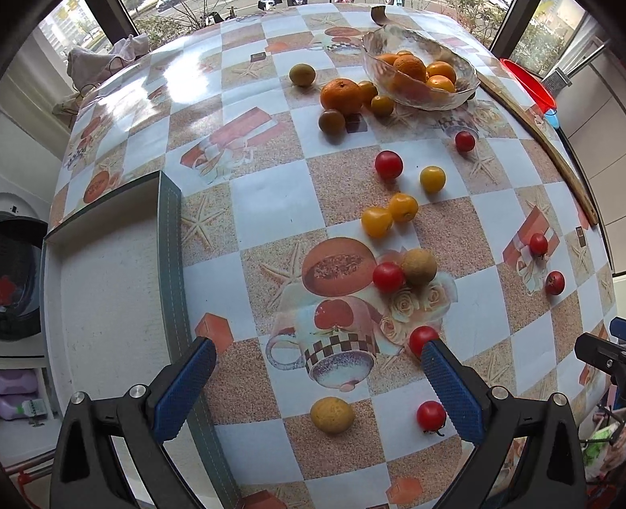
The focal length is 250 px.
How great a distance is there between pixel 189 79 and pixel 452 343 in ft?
1.355

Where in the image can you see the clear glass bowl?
(419, 70)

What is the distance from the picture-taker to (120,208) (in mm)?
183

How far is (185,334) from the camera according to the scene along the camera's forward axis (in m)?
0.154

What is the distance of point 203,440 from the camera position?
0.123 m

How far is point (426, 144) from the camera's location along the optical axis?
197mm

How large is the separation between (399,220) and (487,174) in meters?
0.121

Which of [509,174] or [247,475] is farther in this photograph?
[509,174]

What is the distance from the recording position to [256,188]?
0.191 meters

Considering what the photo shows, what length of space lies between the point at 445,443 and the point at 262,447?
146 millimetres

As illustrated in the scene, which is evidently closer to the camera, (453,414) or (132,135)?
(453,414)

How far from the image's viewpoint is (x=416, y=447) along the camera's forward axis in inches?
5.36

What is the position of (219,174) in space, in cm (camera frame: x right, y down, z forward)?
(-8.1, -7.0, 19.7)

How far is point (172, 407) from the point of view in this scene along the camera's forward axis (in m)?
0.064

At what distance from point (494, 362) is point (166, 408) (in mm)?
221

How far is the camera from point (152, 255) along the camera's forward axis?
17.9cm

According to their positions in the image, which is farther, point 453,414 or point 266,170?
point 266,170

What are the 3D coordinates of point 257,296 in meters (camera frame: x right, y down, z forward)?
(-0.039, 0.029, 0.171)
